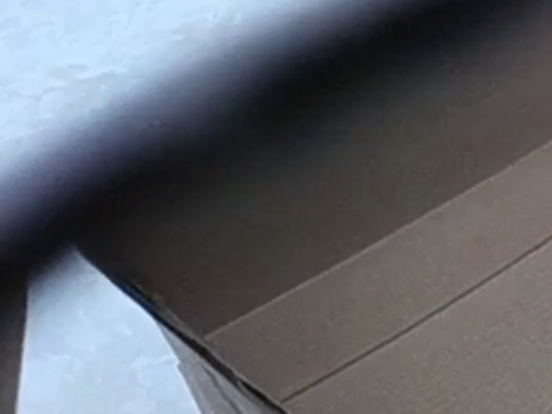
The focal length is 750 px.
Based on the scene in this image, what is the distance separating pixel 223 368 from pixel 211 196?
89 mm

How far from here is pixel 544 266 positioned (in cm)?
29.8

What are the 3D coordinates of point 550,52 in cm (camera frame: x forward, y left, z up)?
(37.5, -14.7, 8.0)

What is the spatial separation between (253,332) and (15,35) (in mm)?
289

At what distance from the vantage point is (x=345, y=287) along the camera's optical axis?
31.2 centimetres

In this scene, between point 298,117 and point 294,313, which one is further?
point 298,117

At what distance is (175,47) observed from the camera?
1.421 feet

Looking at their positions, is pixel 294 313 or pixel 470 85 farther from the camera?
pixel 470 85

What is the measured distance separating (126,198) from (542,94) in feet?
0.70

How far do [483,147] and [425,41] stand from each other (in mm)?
84

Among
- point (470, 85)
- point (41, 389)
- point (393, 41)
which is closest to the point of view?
point (41, 389)

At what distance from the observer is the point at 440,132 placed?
0.35m

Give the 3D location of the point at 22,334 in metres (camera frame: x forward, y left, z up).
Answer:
(0.325, 0.114, -0.060)

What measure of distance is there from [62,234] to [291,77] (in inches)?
5.78

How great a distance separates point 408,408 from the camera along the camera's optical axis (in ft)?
0.90

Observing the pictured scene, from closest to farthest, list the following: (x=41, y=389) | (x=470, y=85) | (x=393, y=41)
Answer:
(x=41, y=389), (x=470, y=85), (x=393, y=41)

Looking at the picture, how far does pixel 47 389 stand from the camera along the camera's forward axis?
0.31 m

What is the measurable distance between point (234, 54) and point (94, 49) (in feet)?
0.31

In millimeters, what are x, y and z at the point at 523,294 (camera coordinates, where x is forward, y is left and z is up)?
(293, -100, -37)

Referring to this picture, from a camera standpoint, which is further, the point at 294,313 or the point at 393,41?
the point at 393,41

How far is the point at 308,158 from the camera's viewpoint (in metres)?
0.36

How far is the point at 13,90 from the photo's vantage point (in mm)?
438

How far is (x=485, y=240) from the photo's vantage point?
0.31 m
